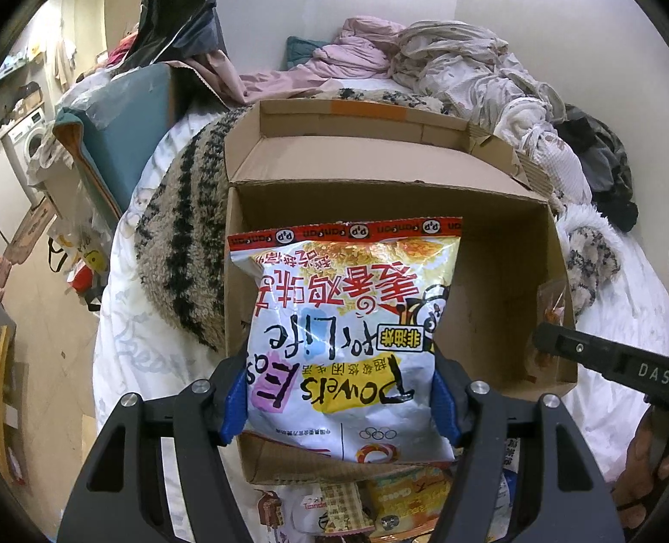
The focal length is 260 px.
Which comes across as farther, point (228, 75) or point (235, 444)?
point (228, 75)

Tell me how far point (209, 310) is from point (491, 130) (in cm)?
72.7

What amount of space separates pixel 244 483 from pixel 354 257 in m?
0.214

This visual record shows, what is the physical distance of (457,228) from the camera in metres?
0.097

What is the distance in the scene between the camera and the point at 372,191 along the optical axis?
0.172 meters

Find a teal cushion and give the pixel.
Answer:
(123,120)

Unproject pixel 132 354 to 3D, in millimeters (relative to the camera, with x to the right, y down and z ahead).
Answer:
(-220, 91, 215)

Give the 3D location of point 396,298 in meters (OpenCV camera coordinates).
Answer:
(0.022, 0.009, 0.090)

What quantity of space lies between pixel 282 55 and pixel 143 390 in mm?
1575

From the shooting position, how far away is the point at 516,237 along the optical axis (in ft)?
0.792

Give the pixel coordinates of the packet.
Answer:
[552, 300]

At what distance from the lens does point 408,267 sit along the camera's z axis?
0.094m

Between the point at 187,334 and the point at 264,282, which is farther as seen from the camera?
the point at 187,334

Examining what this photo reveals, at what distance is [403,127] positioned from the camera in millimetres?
301

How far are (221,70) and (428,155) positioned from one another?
28.09 inches

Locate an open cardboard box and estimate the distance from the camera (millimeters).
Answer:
[380,172], 177 millimeters

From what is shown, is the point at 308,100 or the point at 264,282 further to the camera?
the point at 308,100

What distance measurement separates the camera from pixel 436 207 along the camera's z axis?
19.8 cm

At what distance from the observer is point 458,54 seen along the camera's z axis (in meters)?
0.719

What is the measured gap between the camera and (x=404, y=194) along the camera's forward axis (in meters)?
0.179
